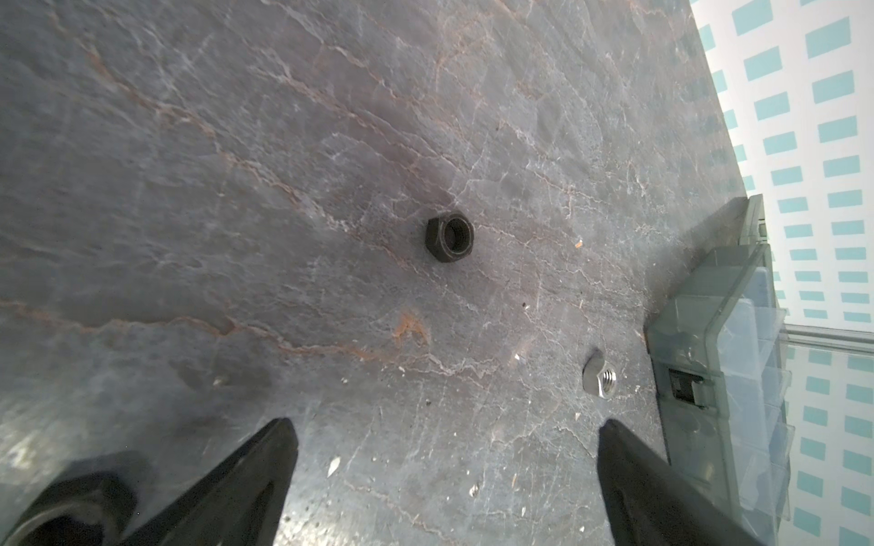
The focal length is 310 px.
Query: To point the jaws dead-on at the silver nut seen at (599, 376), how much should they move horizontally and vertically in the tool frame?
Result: right 109 mm and down 71 mm
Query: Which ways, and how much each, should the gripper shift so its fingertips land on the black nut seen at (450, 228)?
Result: right 6 mm, up 36 mm and forward 78 mm
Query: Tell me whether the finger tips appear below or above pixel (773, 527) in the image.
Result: above
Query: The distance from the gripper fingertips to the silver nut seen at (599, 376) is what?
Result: 160 mm
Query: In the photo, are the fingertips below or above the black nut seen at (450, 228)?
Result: below
